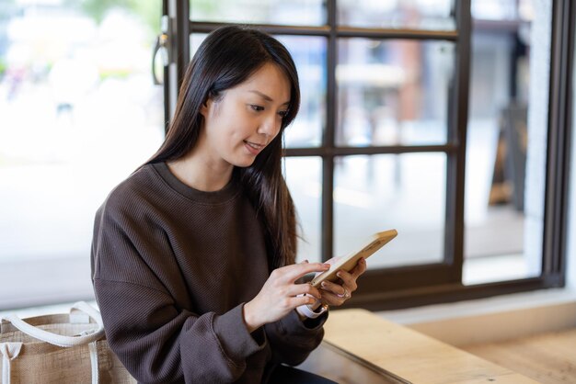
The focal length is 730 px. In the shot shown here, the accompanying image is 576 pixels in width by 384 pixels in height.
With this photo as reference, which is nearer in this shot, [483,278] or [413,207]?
[483,278]

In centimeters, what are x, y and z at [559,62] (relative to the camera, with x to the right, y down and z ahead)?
(95, -45, 255)

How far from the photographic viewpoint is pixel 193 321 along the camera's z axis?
1233 mm

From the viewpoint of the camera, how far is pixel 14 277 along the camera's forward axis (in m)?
3.62

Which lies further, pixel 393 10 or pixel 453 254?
pixel 393 10

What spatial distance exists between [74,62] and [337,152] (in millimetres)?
3066

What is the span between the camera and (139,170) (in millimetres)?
1367

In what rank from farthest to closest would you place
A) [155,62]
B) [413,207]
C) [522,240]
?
1. [413,207]
2. [522,240]
3. [155,62]

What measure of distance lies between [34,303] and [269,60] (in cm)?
218

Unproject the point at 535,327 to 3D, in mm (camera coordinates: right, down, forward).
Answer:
(843, 463, 2498)

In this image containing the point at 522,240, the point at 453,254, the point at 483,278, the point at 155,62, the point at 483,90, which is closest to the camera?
the point at 155,62

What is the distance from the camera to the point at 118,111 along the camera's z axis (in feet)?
16.5

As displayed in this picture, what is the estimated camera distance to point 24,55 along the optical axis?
4.62m

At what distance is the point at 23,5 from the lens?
435 cm

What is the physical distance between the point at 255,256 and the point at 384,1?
547 cm

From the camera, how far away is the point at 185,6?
6.50 ft

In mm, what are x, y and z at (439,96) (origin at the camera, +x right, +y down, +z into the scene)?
(1512, -951, 7316)

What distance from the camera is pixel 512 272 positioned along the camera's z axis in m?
3.81

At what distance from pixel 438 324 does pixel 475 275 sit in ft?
4.95

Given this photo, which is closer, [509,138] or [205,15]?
[205,15]

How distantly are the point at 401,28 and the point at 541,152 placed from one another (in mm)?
731

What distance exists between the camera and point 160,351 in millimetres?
1224

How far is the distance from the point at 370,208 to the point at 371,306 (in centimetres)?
321
